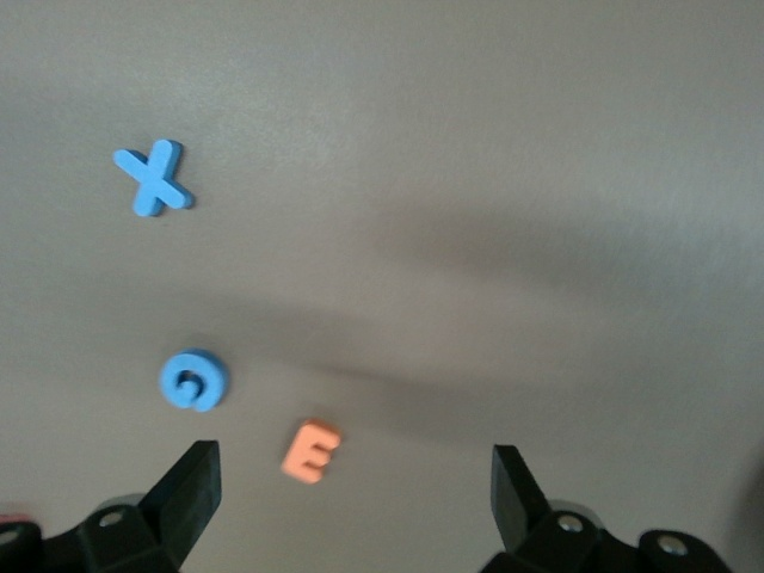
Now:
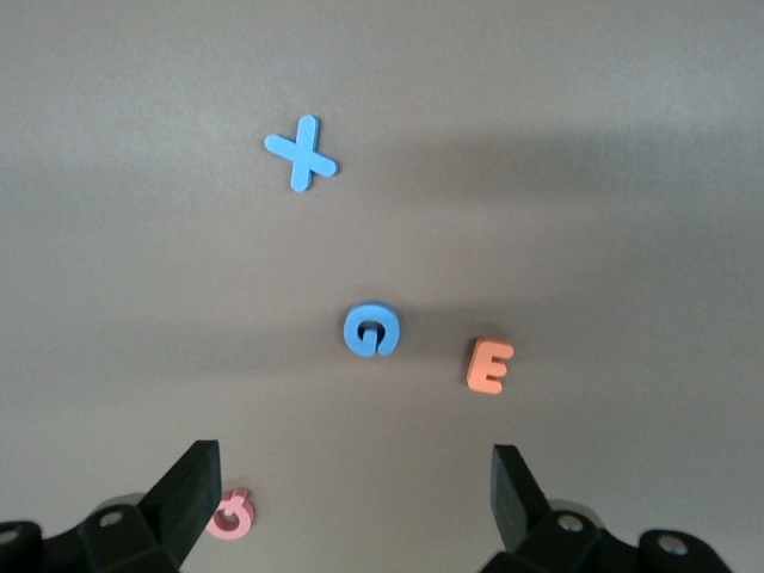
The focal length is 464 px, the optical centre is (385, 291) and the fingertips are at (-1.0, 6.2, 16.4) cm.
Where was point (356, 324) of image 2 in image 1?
[175, 371]
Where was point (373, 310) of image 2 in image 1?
[197, 361]
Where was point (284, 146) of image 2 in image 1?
[134, 164]
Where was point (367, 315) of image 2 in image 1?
[189, 365]
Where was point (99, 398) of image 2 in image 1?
out of view
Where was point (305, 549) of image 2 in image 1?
out of view
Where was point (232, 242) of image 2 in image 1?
[58, 251]
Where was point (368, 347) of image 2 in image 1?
[184, 399]
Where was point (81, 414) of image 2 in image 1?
out of view
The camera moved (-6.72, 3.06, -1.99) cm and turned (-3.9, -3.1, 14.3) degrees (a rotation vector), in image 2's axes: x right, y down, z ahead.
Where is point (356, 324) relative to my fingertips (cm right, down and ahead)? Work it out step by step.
In image 1: (175, 371)
Lens distortion: small
Corrected for the turn = (175, 371) rotated by (3.9, 3.1, -14.3) degrees = (228, 382)
Parallax in x = 228 - 356 = -128 px
Pixels from centre = 228 - 385 = -157 px
Depth = (focal length × move right - pixels from centre × move ahead) / parallax = (464 × (-6.72) - (-157) × (-1.99)) / (-128) = (-3118.08 - 312.43) / (-128) = -3430.51 / (-128) = 26.8 cm
Right of the camera = (x - centre x) × depth / focal length = (356 - 385) × 26.8 / 464 = -1.7 cm
Down from the camera = (y - centre y) × depth / focal length = (324 - 291) × 26.8 / 464 = 1.9 cm
From the fingertips = (right, down, depth) - fingertips = (-1.7, 1.9, 26.8) - (-1.0, 6.2, 16.4) = (-0.7, -4.3, 10.4) cm
Between the fingers? no
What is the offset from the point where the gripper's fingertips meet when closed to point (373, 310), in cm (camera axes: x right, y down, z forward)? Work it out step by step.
In image 1: (197, 361)
Lens distortion: small
Corrected for the turn = (197, 361) rotated by (3.9, 3.1, -14.3) degrees = (246, 368)
Parallax in x = 246 - 373 = -127 px
Pixels from centre = 246 - 385 = -139 px
Depth = (focal length × move right - pixels from centre × move ahead) / parallax = (464 × (-6.72) - (-139) × (-1.99)) / (-127) = (-3118.08 - 276.61) / (-127) = -3394.69 / (-127) = 26.7 cm
Right of the camera = (x - centre x) × depth / focal length = (373 - 385) × 26.7 / 464 = -0.7 cm
Down from the camera = (y - centre y) × depth / focal length = (310 - 291) × 26.7 / 464 = 1.1 cm
From the fingertips = (right, down, depth) - fingertips = (-0.7, 1.1, 26.7) - (-1.0, 6.2, 16.4) = (0.3, -5.1, 10.3) cm
Between the fingers? no
